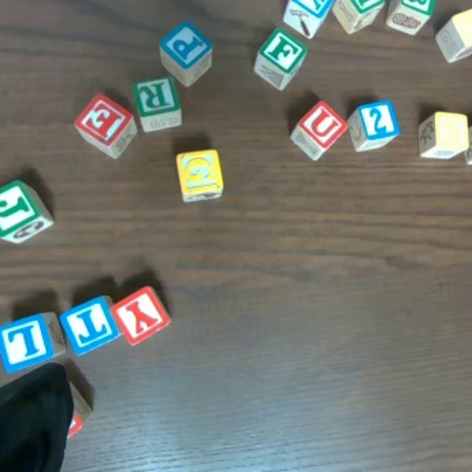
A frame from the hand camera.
Which sideways nudge to the yellow cube at (200, 171) is the risky one with the yellow block at (452, 122) nearby, right or left from the camera's view?
1) right
2) left
1
If this photo were mirrored horizontally, on which side of the yellow cube at (200, 171) would the gripper appear, right or left?
1) left
2) right
1
From the camera's point of view, which way should the gripper move to reach the yellow block at (452, 122), left or right?
1) right
2) left
1
